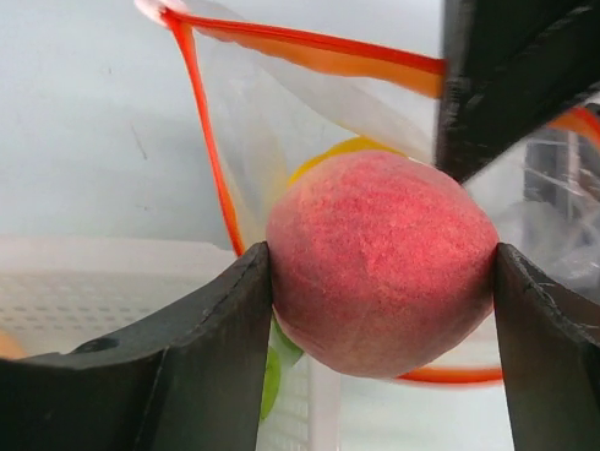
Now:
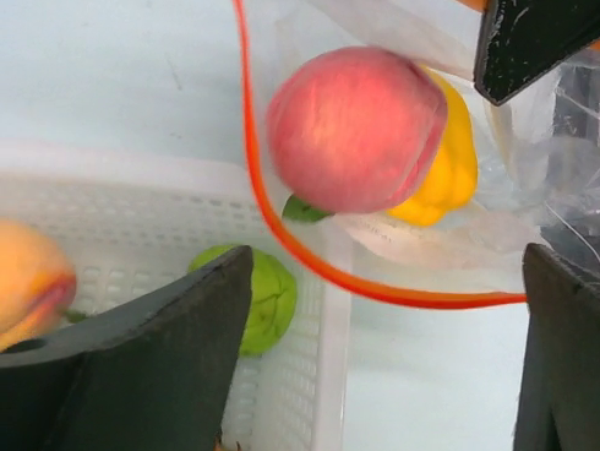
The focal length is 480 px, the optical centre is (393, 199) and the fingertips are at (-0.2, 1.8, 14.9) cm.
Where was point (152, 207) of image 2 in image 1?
[121, 291]
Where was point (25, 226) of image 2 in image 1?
out of view
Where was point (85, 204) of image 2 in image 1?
[46, 291]
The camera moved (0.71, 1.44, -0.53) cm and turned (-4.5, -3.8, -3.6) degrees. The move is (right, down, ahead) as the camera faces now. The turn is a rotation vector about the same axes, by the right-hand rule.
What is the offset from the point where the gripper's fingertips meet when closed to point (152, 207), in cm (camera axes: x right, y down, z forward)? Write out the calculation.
Same point in image 1: (121, 291)
Lens distortion: small
Without the rotation = (121, 291) rotated by (4.5, 3.8, 3.6) degrees = (160, 235)
Disparity in y = 235 - 207 = 28 px
Pixels from centre = 235 - 199 = 36 px
Depth = (focal length * move down - pixels from centre * move ahead) / disparity = (480 * 1.44 - 36 * (-0.53)) / 28 = (691.2 - (-19.08)) / 28 = 710.28 / 28 = 25.4 cm
Right of the camera = (x - centre x) * depth / focal length = (152 - 393) * 25.4 / 480 = -12.8 cm
Down from the camera = (y - centre y) * depth / focal length = (207 - 199) * 25.4 / 480 = 0.4 cm
From the fingertips = (right, down, depth) - fingertips = (-12.8, 0.4, 25.4) - (-0.2, 1.8, 14.9) = (-12.6, -1.4, 10.5) cm
Between the fingers? no
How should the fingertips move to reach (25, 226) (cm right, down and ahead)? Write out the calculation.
Same point in image 1: out of view, so can't triangulate
Estimated depth: about 26.3 cm
Right of the camera: about -20.5 cm
Down from the camera: about 1.5 cm
From the fingertips = (right, down, depth) - fingertips = (-20.5, 1.5, 26.3) - (-0.2, 1.8, 14.9) = (-20.3, -0.3, 11.4) cm
Between the fingers? no
